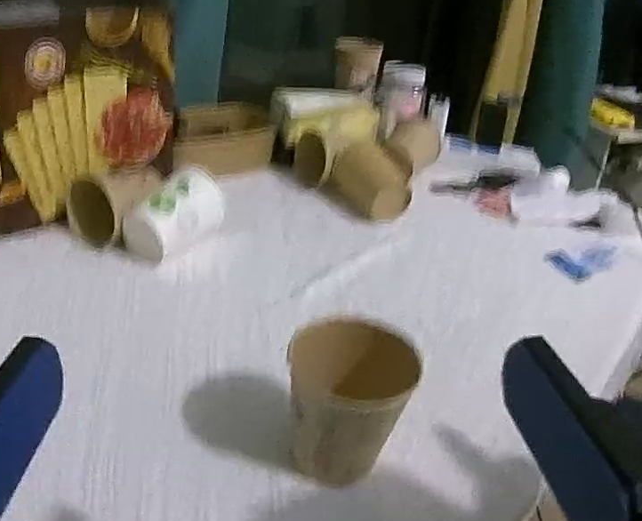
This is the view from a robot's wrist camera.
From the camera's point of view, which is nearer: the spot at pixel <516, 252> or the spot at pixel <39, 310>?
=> The spot at pixel <39, 310>.
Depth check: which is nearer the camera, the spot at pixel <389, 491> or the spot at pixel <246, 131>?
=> The spot at pixel <389, 491> is in front.
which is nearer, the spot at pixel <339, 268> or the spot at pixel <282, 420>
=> The spot at pixel <282, 420>, I think.
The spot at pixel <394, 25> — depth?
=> I'd say 131.2 cm.
